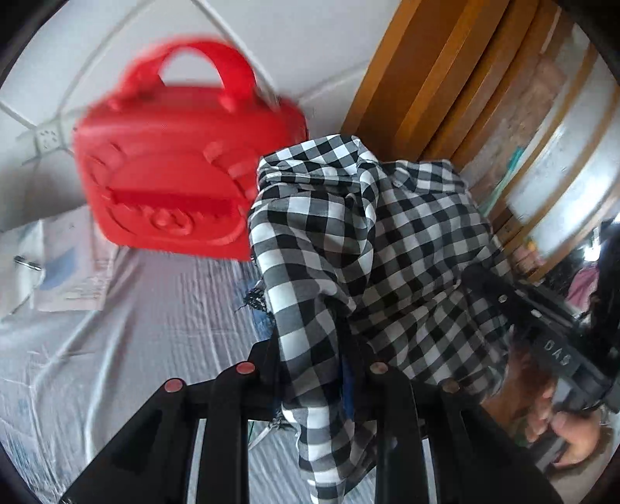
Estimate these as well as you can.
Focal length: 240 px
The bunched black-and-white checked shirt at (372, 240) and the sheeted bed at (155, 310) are 31.5 cm apart.
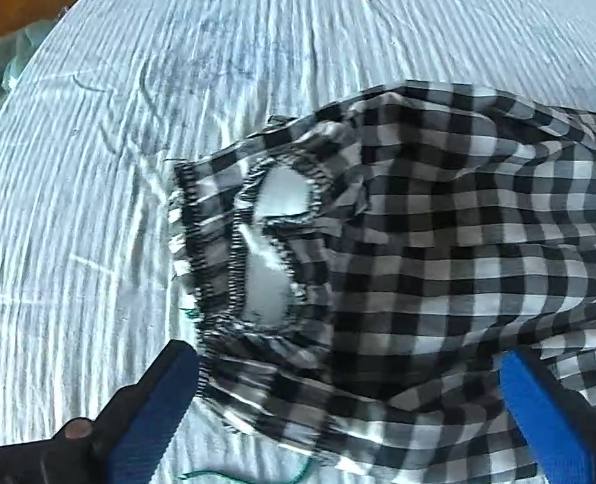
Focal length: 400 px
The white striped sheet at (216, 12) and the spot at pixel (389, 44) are 16.0 cm apart.
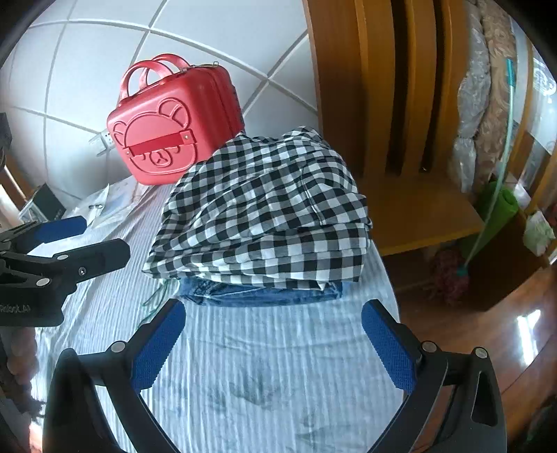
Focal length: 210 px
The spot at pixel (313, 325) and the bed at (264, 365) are 7.8 cm apart.
